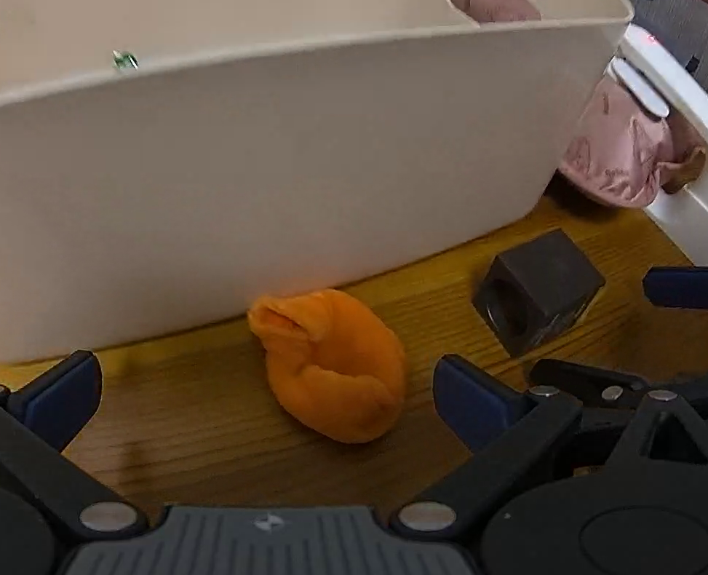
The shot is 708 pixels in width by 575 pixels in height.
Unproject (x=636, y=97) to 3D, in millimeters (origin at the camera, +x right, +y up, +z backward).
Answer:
(159, 97, -256)

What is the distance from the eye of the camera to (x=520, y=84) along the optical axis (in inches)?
6.26

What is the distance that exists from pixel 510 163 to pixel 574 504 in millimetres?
156

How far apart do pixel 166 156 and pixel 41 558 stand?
93 millimetres

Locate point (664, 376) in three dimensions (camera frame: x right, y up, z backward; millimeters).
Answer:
(145, -44, -220)

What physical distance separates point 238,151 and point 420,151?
0.060 m

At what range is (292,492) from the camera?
0.555 feet

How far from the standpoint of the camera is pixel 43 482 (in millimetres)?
64

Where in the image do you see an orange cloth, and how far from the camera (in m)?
[331, 365], 0.185 m

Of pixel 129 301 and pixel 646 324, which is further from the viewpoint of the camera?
pixel 646 324

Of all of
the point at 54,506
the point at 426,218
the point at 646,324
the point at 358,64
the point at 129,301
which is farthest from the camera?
the point at 646,324

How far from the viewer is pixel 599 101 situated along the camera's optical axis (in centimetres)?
25.3

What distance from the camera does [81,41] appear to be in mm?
254

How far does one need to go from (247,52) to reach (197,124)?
0.067ft

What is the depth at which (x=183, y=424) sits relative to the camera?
0.579 feet

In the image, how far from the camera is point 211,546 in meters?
0.056

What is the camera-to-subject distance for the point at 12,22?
222 mm

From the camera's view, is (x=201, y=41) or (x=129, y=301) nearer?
(x=129, y=301)
